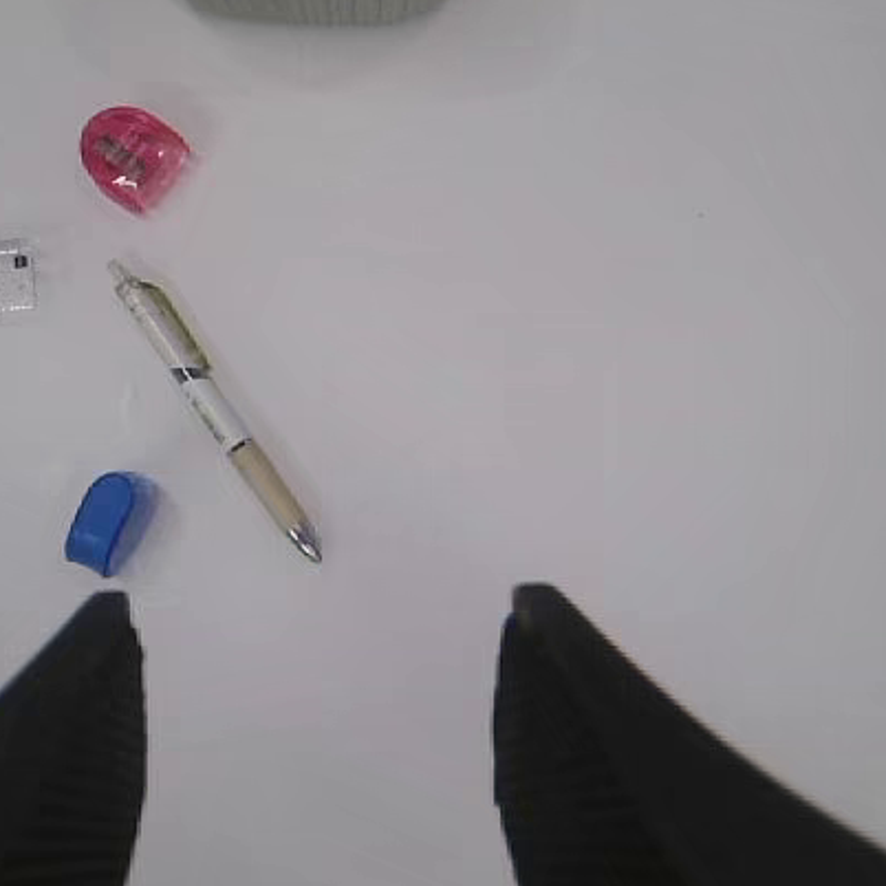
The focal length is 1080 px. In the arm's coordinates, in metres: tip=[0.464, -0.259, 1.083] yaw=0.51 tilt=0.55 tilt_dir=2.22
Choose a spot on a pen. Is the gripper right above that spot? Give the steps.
Pen: at (148, 303)
Going straight down, the gripper lands at: (365, 548)
Error right in the image ≈ -0.087 m
Error up in the image ≈ 0.099 m
Image right, in the arm's axes = (cos(yaw), sin(yaw)) = (cos(0.51), sin(0.51)) = (0.873, 0.488)
Image up, in the arm's axes = (-sin(yaw), cos(yaw)) = (-0.488, 0.873)
Move = error right · image right + error up · image up = -0.087 · (0.873, 0.488) + 0.099 · (-0.488, 0.873) = (-0.124, 0.044) m
Target = tip + move = (0.464, -0.259) + (-0.124, 0.044) = (0.340, -0.215) m
Distance to move = √((-0.124)² + 0.044²) = 0.132 m
Lined up (within 0.02 m)? 0.132 ≥ 0.02, so no
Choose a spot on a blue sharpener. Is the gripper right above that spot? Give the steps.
Blue sharpener: at (117, 505)
Going straight down, the gripper lands at: (365, 548)
Error right in the image ≈ -0.089 m
Error up in the image ≈ 0.017 m
Image right, in the arm's axes = (cos(yaw), sin(yaw)) = (cos(0.51), sin(0.51)) = (0.873, 0.488)
Image up, in the arm's axes = (-sin(yaw), cos(yaw)) = (-0.488, 0.873)
Move = error right · image right + error up · image up = -0.089 · (0.873, 0.488) + 0.017 · (-0.488, 0.873) = (-0.086, -0.029) m
Target = tip + move = (0.464, -0.259) + (-0.086, -0.029) = (0.378, -0.288) m
Distance to move = √((-0.086)² + (-0.029)²) = 0.091 m
Lined up (within 0.02 m)? 0.091 ≥ 0.02, so no
